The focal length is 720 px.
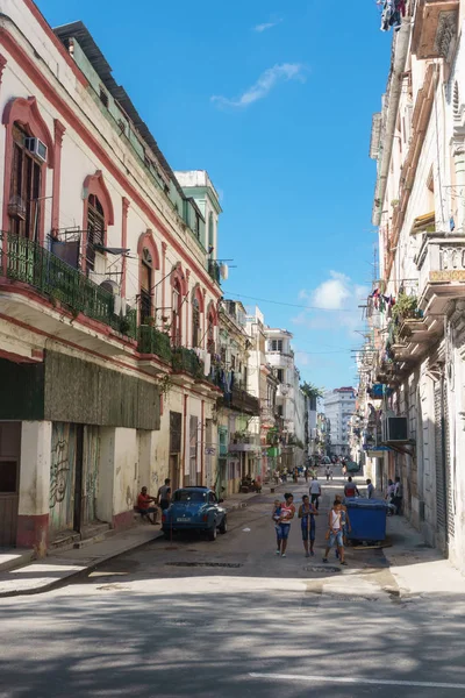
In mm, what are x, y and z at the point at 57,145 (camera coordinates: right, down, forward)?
(-3873, -4491, 15859)

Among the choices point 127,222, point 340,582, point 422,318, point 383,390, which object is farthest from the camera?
point 383,390

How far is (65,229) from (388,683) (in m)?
12.4

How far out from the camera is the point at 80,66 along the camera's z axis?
1764 cm

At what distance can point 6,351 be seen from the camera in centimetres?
1334

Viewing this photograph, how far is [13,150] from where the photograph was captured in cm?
1388

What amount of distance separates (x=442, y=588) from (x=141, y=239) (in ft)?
47.3

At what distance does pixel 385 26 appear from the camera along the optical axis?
1579 cm

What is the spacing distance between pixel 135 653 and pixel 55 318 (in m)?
7.69

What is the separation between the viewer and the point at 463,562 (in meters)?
13.6

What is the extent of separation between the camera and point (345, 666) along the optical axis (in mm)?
7227

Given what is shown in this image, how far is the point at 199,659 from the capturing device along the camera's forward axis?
7320 millimetres

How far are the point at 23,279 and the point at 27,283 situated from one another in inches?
5.5

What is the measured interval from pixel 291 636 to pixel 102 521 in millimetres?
11645

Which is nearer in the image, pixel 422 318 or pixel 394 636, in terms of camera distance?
pixel 394 636

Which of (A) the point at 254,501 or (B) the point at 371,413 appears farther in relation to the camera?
(B) the point at 371,413

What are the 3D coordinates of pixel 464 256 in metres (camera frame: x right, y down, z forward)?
(4.09, -1.63, 12.63)

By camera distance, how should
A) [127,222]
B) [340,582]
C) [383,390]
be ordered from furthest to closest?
1. [383,390]
2. [127,222]
3. [340,582]

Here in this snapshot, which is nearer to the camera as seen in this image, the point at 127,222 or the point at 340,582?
the point at 340,582

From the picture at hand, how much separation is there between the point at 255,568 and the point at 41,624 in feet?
21.4

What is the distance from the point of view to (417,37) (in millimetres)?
13781

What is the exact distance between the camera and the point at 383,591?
12336 millimetres

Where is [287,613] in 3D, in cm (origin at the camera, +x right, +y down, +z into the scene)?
(77, 369, 998)
